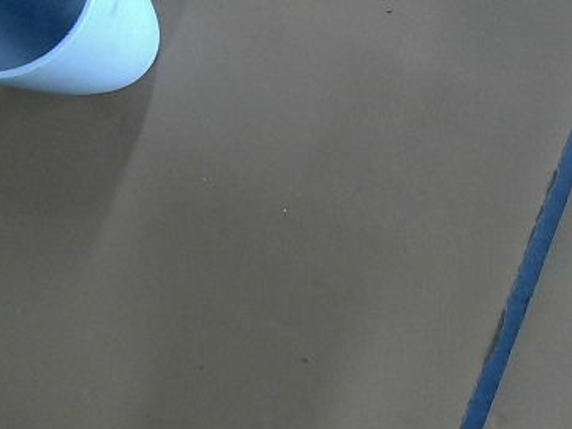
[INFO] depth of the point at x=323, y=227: 14.2 in
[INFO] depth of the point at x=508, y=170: 13.6 in
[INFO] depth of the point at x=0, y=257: 15.2 in
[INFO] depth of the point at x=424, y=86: 13.9 in
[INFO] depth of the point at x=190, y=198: 14.6 in
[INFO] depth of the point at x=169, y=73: 14.6 in
